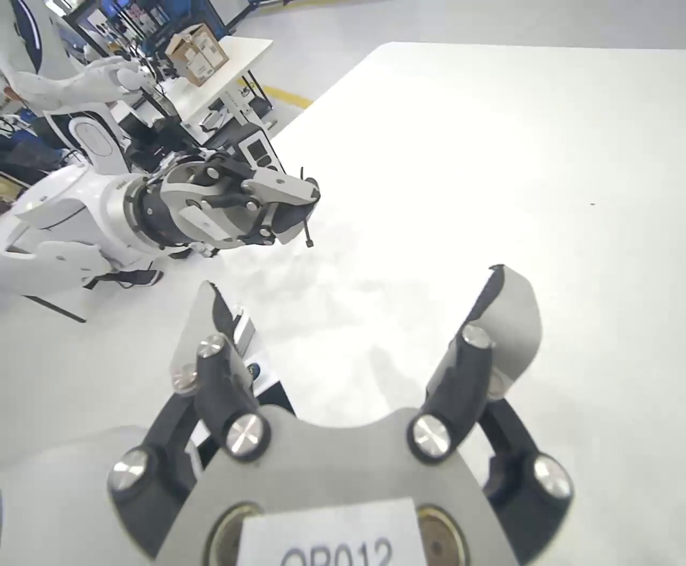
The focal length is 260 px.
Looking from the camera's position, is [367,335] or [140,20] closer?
[367,335]

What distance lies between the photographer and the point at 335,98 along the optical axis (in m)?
0.519

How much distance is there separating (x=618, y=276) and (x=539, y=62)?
32.6 centimetres

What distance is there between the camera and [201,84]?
131.1 cm

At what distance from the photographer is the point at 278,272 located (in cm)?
35.0

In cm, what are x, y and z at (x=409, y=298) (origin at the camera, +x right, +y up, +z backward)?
(6.9, -3.0, -26.2)

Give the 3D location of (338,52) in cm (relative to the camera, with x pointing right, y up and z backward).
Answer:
(-6.4, 182.3, -201.3)

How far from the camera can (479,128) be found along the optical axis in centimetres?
32.6

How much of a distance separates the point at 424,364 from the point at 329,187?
298mm

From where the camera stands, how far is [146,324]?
64.22 inches

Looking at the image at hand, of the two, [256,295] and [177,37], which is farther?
[177,37]

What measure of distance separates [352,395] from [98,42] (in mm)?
2831

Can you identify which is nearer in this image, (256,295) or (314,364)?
(314,364)

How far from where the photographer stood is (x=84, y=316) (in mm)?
1994

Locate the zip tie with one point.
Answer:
(306,229)

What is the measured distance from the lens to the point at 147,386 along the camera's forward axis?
1.386m

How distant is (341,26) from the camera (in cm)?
218.8

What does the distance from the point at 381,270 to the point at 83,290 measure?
3129mm
